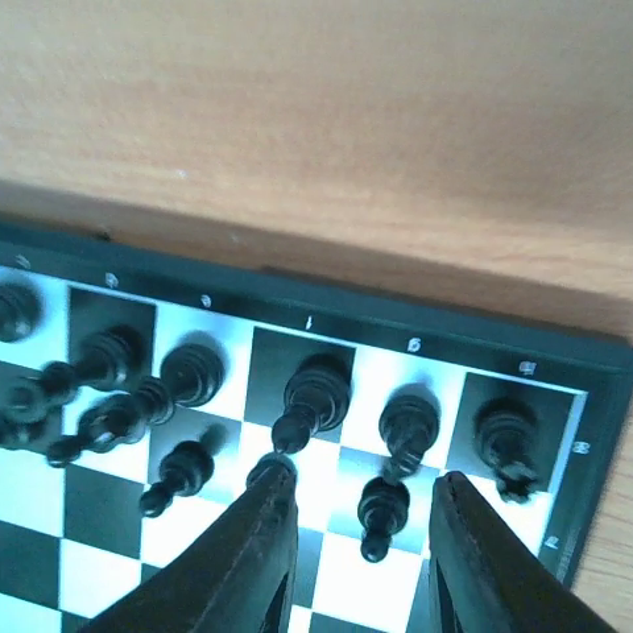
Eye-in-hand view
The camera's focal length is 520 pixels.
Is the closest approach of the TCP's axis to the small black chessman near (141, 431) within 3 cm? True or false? False
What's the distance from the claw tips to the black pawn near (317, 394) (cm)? 5 cm
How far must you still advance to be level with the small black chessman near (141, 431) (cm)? 3 cm
